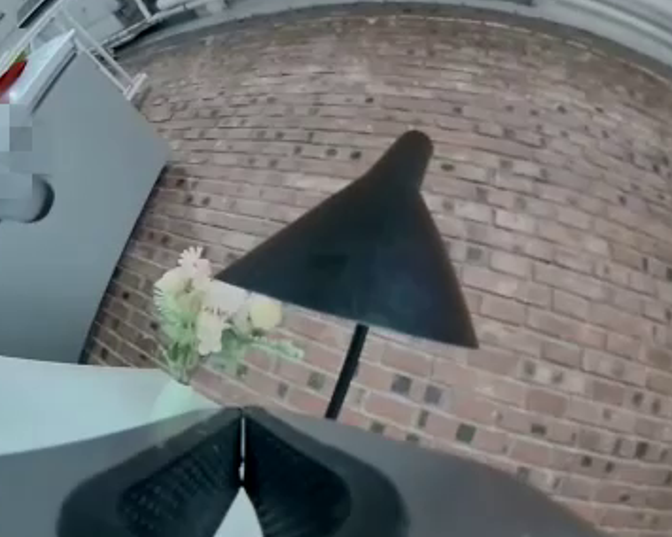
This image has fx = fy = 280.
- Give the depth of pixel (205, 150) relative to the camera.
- approximately 968mm
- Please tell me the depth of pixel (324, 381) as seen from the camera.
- approximately 691mm
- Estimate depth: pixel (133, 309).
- approximately 806mm
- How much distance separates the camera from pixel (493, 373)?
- approximately 656mm
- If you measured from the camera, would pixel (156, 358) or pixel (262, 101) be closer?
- pixel (156, 358)
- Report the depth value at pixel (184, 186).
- approximately 928mm
